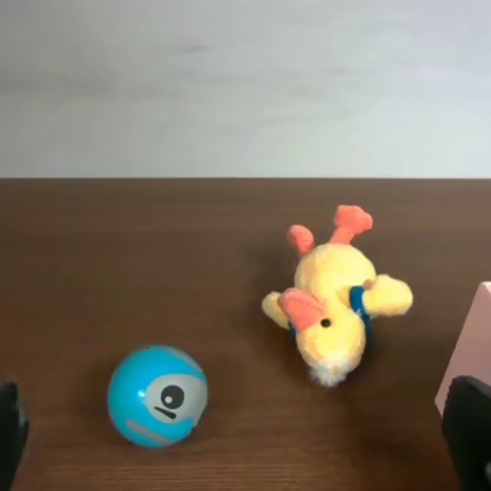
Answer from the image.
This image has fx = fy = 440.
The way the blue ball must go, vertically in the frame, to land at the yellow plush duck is up.
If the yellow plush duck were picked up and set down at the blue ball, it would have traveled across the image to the left.
